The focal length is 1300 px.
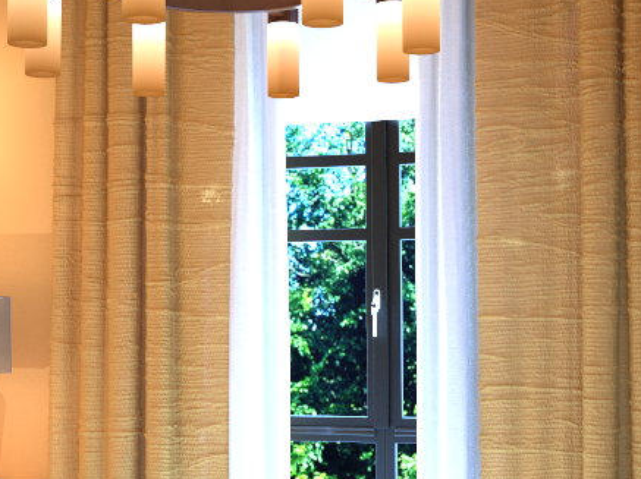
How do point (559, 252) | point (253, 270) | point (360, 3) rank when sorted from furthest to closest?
point (360, 3)
point (253, 270)
point (559, 252)

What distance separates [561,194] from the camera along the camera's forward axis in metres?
4.60

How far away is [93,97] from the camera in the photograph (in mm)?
5030

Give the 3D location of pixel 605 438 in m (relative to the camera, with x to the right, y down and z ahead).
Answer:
(0.96, 0.68, 4.43)

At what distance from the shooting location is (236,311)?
16.0ft

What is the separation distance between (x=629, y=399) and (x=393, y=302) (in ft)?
3.47

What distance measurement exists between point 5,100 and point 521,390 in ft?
7.96

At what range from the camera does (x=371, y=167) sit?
5176mm

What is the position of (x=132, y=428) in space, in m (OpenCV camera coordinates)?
(-0.71, 0.72, 4.92)

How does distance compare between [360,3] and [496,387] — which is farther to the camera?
[360,3]

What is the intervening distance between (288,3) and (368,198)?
75.5 inches

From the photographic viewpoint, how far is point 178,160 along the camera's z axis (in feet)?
16.4

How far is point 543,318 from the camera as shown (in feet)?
15.1

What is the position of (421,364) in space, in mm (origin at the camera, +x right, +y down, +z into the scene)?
(368, 454, 4749)

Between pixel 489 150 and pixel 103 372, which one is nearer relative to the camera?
pixel 489 150

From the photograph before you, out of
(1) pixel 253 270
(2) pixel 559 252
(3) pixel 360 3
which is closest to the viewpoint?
(2) pixel 559 252

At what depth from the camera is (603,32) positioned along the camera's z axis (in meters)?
4.51

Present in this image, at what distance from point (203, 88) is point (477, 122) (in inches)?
41.9

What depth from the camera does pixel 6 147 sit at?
536cm

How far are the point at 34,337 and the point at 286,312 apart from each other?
109 cm

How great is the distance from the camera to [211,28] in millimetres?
4972

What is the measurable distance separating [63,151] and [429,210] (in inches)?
57.2

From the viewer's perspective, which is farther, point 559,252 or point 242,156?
point 242,156
